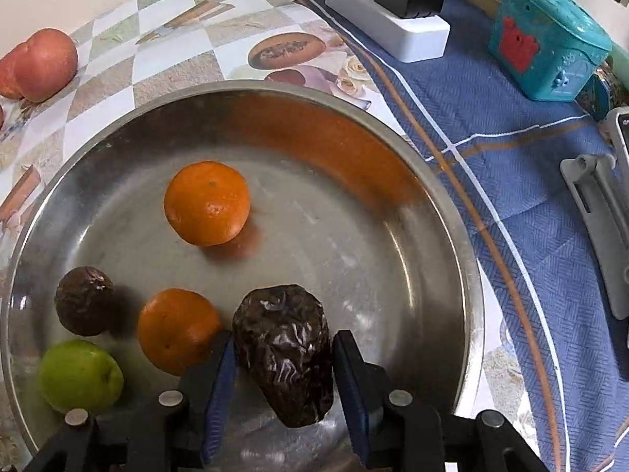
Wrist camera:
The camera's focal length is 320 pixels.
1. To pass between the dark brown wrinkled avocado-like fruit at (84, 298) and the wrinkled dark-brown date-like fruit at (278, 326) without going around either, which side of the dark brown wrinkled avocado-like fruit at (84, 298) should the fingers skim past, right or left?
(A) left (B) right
(B) right
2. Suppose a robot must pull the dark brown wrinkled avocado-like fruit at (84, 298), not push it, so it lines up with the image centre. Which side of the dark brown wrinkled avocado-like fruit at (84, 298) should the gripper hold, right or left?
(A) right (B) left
(A) right
